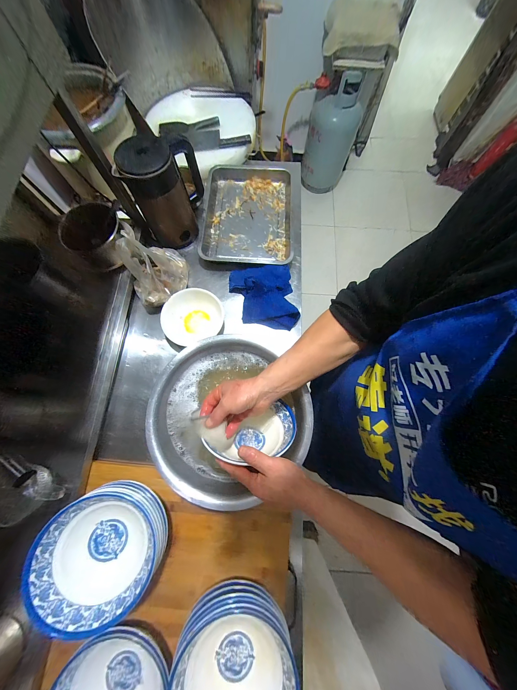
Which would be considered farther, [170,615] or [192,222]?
[192,222]

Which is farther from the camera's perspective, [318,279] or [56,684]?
[318,279]

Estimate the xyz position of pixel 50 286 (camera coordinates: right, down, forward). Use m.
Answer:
(-0.567, -0.158, 0.597)

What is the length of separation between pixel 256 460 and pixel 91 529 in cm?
36.5

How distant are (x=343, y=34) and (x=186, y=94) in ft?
4.105

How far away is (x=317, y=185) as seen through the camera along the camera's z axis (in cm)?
194.8

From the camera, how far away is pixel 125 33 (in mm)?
753

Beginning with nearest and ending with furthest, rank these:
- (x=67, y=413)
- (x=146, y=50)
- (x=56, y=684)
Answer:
1. (x=56, y=684)
2. (x=67, y=413)
3. (x=146, y=50)

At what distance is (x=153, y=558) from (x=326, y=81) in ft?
8.220

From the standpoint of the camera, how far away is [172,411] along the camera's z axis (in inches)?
20.16

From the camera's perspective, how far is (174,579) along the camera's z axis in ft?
1.559

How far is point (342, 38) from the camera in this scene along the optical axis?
1340 millimetres

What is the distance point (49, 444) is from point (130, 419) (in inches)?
7.74

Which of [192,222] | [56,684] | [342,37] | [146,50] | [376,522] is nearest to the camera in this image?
[376,522]

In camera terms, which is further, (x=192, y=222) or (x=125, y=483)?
(x=192, y=222)

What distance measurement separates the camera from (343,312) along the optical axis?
36.4 cm

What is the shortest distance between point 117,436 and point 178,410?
0.216 m

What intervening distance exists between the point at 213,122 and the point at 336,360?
39.38 inches

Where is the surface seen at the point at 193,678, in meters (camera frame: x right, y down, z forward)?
(-0.105, 0.539, 0.354)

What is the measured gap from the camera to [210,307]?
640 millimetres

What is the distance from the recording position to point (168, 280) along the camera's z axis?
0.610 m

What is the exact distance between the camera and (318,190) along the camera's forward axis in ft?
6.536

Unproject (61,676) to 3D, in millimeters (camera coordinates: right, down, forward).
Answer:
(-335, 565, 373)
